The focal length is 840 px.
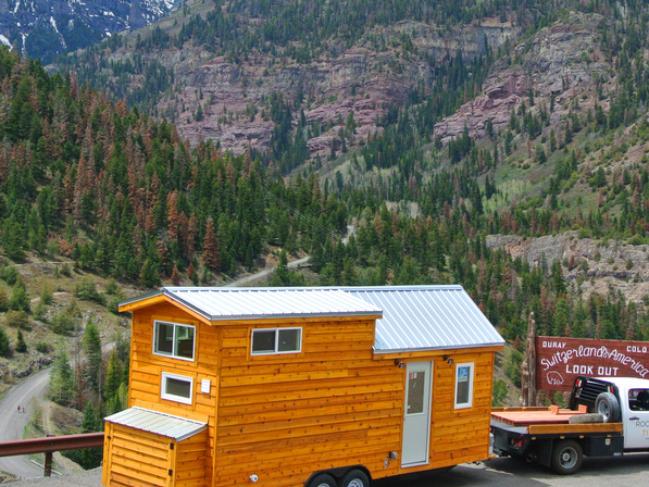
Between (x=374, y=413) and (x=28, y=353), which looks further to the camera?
(x=28, y=353)

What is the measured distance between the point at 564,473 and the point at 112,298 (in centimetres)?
6326

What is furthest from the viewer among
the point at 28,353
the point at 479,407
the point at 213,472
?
the point at 28,353

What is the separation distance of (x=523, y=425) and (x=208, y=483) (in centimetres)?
890

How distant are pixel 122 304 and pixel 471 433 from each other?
8807 mm

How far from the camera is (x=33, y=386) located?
59.4 meters

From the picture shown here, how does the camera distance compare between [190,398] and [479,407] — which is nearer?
[190,398]

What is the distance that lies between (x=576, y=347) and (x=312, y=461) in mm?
10659

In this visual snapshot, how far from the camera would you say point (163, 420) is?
17.1 m

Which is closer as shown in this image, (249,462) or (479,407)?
(249,462)

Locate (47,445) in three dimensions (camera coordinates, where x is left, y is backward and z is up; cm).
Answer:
(640, -2007, -466)

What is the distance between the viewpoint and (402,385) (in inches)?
747

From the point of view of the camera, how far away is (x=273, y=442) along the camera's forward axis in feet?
55.4

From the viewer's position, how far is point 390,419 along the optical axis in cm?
1874

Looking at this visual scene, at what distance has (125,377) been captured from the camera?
5935 centimetres

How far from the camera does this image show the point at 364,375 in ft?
60.1

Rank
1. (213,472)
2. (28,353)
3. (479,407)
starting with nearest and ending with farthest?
(213,472)
(479,407)
(28,353)

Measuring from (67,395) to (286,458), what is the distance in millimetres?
43520

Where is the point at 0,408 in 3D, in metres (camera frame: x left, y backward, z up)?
(20.20, -54.20, -10.26)

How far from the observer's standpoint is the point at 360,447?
18.2 m

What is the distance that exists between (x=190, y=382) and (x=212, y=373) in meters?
0.83

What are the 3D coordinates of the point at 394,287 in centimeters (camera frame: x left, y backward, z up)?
(-176, -2113, -111)

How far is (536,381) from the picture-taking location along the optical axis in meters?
25.1
